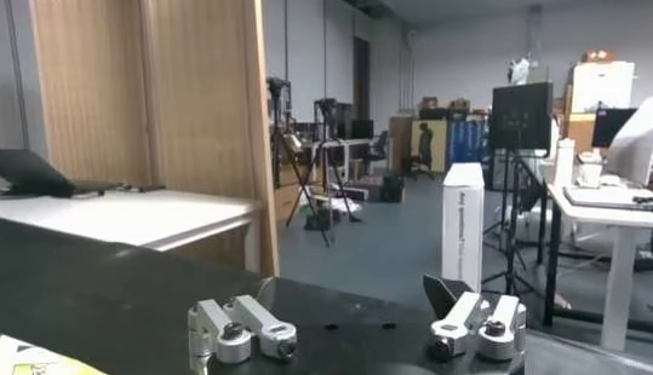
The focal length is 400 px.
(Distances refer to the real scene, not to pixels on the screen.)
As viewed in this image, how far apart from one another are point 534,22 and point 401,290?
6.975 meters

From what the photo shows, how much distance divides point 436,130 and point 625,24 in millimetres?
3500

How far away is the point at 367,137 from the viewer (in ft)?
23.300

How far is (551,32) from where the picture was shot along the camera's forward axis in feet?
23.616

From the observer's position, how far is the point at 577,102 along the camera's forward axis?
6.192 meters

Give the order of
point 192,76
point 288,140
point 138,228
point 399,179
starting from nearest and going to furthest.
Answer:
point 138,228
point 192,76
point 288,140
point 399,179

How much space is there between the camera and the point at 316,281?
8.977 feet

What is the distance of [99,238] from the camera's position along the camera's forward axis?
99.0 centimetres

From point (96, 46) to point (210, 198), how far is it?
1.202 metres

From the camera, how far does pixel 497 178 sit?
5.798 meters

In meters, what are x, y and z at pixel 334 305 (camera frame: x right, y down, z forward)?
(0.013, 0.179, 0.601)

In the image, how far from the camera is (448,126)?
7.598m

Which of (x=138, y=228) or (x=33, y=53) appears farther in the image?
(x=33, y=53)

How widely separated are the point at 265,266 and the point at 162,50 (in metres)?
1.118

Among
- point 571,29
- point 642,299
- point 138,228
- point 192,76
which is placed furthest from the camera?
point 571,29

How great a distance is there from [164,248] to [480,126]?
722.9 centimetres

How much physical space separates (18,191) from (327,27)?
6.310m

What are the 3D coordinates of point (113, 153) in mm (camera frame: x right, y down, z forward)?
(-1153, -186, 2163)

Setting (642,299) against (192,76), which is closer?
(192,76)

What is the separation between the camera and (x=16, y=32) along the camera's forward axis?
10.674ft

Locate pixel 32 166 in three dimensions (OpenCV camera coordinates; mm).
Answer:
(-1103, -79, 1496)

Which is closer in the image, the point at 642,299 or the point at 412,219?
the point at 642,299

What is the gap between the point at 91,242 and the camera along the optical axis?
935 mm
